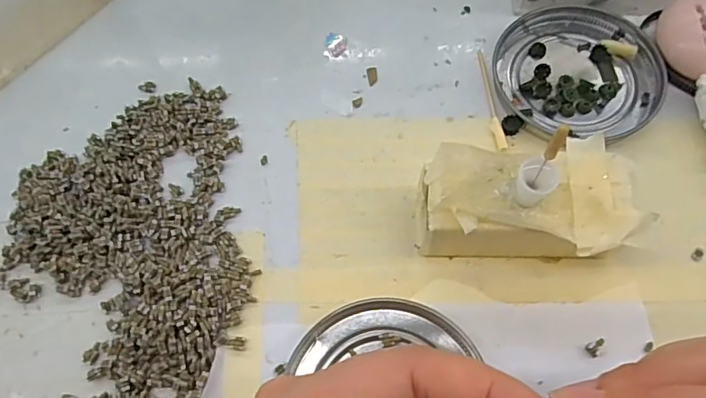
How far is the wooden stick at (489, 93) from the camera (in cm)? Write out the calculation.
Endpoints: (477, 52), (504, 150)
Actual size ≈ 5.0 cm
Size in pixels = √((504 - 477)² + (150 - 52)²) = 102 px
Focal length ≈ 540 px
Distance from the camera = focal length × actual size / size in pixels = 540 × 5.0 / 102 = 26.5 cm
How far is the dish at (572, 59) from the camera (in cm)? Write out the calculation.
Endpoints: (491, 74), (667, 74)
Actual size ≈ 8.7 cm
Size in pixels = 667 - 491 = 176 px
Distance from the camera = focal length × actual size / size in pixels = 540 × 8.7 / 176 = 26.7 cm
